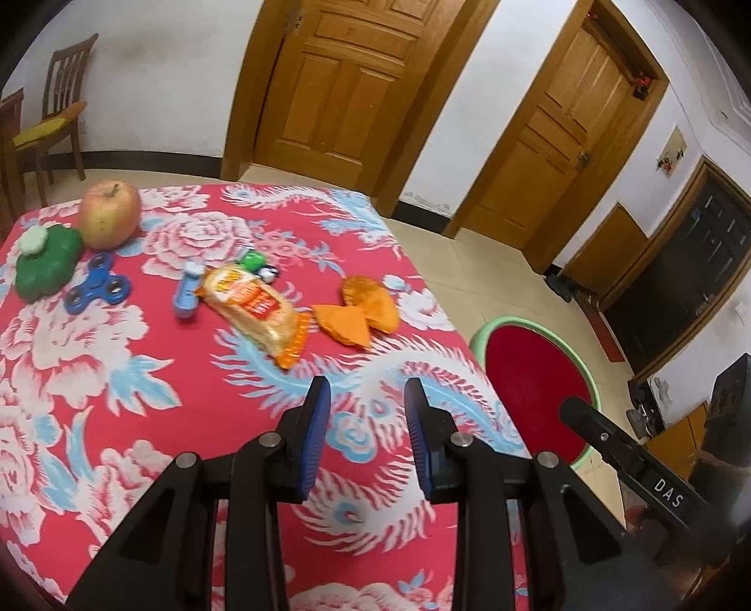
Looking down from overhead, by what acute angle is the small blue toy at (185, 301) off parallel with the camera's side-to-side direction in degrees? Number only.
76
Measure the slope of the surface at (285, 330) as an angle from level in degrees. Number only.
35
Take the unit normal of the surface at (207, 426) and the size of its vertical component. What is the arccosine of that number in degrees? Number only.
0
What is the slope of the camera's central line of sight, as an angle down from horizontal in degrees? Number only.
43
